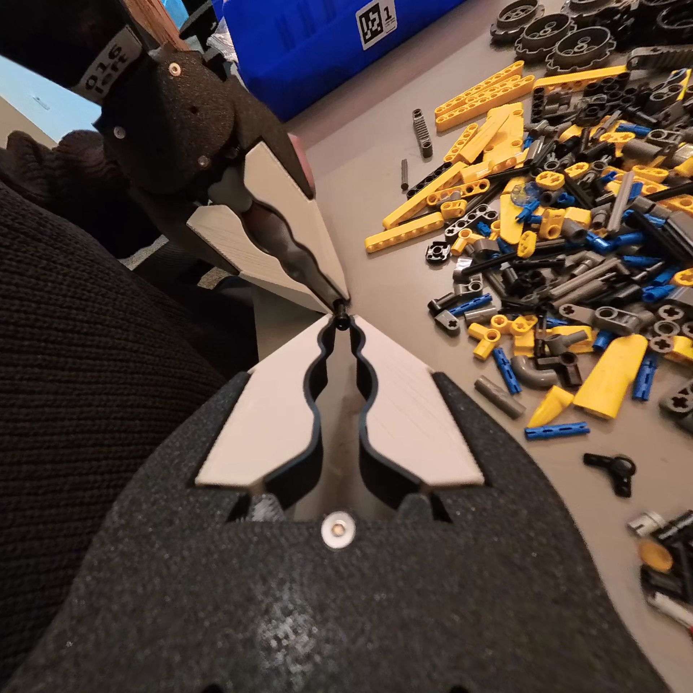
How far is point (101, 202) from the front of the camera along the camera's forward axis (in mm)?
254

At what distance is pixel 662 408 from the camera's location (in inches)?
4.72

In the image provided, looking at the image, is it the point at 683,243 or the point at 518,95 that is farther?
the point at 518,95

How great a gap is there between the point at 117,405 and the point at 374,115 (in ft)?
1.058

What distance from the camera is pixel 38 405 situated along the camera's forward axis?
127mm

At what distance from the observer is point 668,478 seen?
11.2 cm

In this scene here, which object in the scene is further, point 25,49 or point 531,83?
point 531,83

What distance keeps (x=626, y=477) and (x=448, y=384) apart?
8.7 cm

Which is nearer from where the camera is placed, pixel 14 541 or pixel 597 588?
pixel 597 588

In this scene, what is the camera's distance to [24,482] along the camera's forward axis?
4.58 inches

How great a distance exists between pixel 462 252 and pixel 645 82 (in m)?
0.150

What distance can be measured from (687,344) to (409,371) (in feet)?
0.402

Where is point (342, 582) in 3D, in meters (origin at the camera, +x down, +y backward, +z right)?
(0.037, -0.046, -0.001)

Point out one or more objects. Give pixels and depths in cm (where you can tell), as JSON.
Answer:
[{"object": "square-code sticker", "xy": [376, 23], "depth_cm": 29.6}, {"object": "short black plastic peg", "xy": [341, 321]}, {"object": "dark knit sleeve", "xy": [75, 337], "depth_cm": 14.7}]

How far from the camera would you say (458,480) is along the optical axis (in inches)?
2.54

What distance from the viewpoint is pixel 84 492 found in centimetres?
12.8

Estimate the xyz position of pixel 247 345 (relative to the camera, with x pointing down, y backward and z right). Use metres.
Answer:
(-0.001, -0.232, -0.079)

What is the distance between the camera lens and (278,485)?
6.5cm
